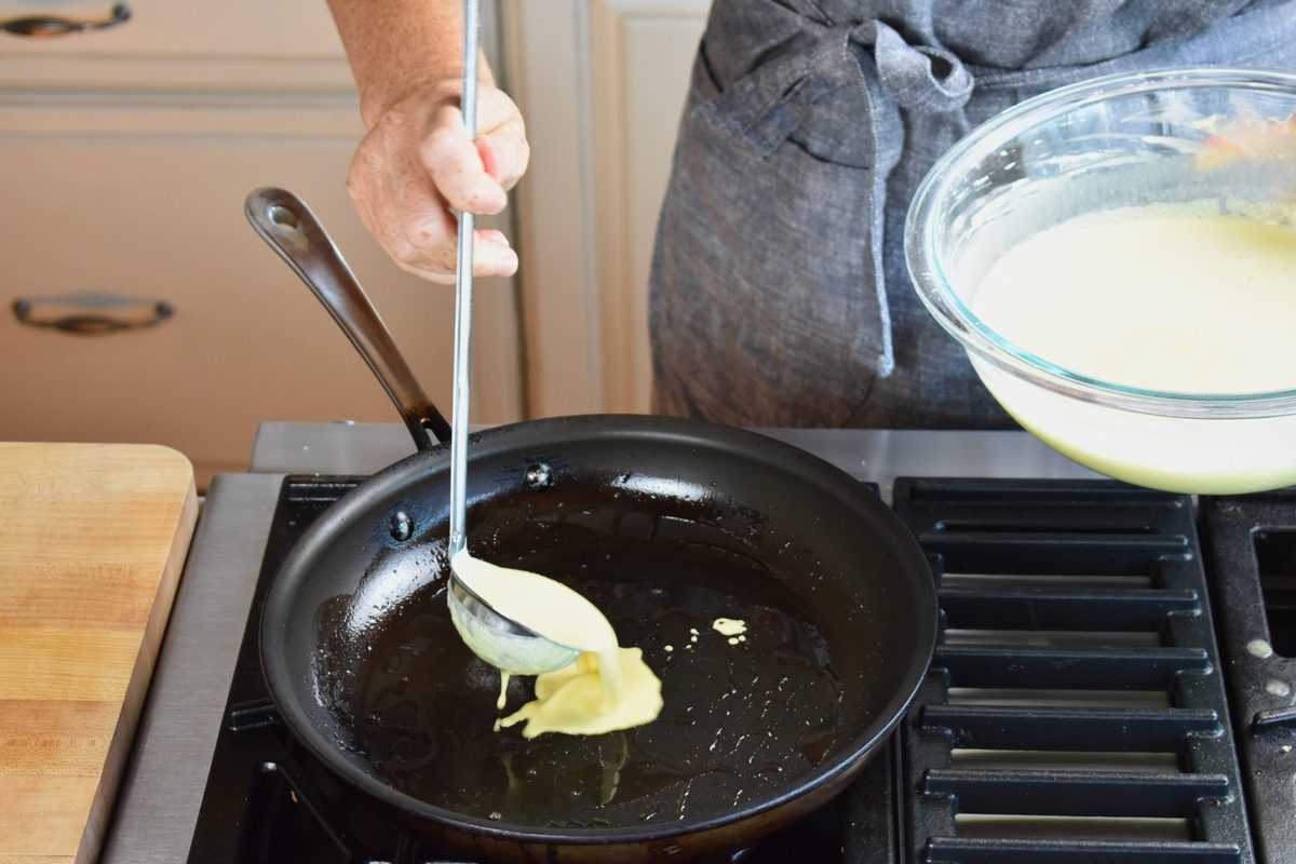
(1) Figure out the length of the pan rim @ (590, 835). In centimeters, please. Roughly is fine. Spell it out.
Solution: thirty-one centimetres
